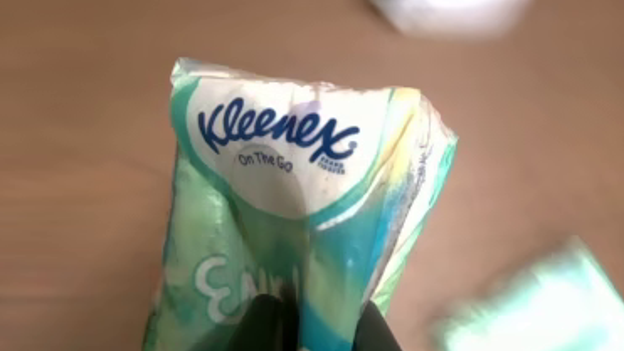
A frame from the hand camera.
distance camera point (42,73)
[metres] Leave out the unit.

0.392

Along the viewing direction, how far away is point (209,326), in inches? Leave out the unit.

4.6

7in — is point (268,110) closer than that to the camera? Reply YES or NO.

YES

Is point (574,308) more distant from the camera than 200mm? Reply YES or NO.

YES

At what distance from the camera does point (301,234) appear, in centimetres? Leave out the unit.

9.1

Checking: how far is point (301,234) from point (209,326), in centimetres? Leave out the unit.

3.9

